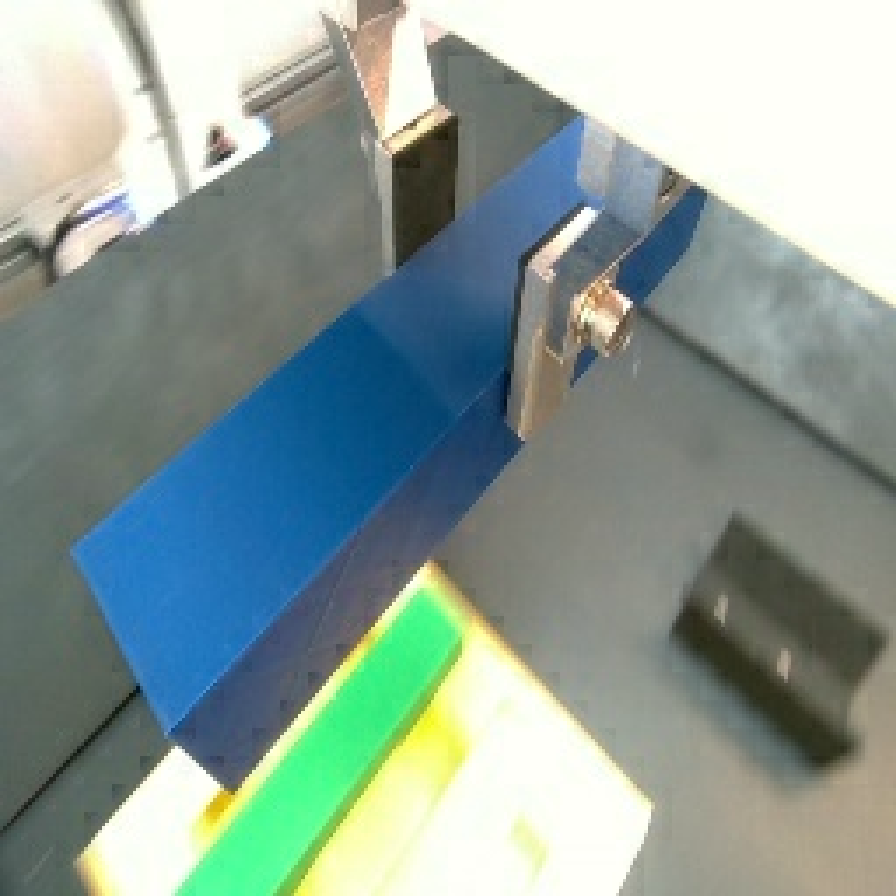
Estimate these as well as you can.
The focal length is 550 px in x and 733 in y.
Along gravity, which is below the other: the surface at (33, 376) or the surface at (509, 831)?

Of the surface at (33, 376) and the surface at (509, 831), the surface at (509, 831) is lower.

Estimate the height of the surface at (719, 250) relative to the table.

The surface at (719, 250) is 59 mm above the table.

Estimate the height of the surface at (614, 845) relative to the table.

Relative to the table, the height of the surface at (614, 845) is 53 mm.

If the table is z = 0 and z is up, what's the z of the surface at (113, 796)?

Measured up from the table, the surface at (113, 796) is at 0 mm.

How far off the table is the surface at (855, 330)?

Measured up from the table, the surface at (855, 330) is at 62 mm.

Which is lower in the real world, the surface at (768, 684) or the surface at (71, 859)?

Of the surface at (768, 684) and the surface at (71, 859), the surface at (71, 859) is lower.

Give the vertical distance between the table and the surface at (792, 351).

The surface at (792, 351) is 34 mm above the table.

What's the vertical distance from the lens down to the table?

The lens's height over the table is 400 mm.

